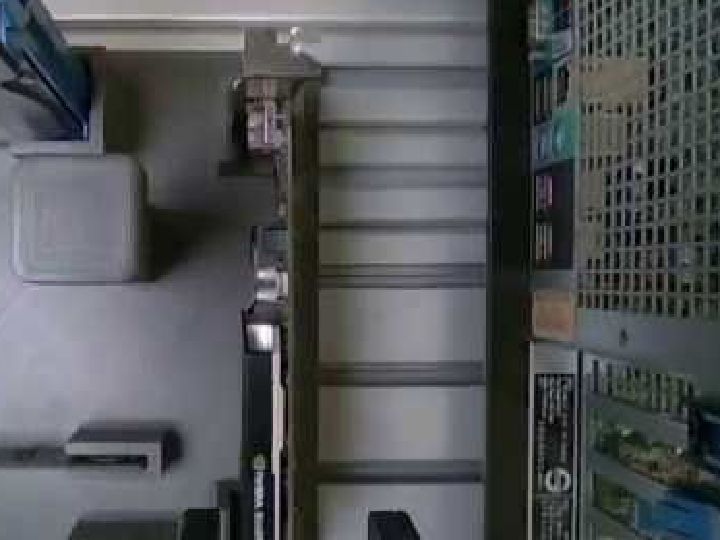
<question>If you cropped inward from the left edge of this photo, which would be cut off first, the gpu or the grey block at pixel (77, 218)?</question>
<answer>The grey block.</answer>
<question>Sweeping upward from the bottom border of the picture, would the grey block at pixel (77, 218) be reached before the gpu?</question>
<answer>No.</answer>
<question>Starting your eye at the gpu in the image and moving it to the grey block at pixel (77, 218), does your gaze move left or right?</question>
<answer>Left.</answer>
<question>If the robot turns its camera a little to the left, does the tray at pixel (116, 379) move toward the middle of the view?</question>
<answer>Yes.</answer>
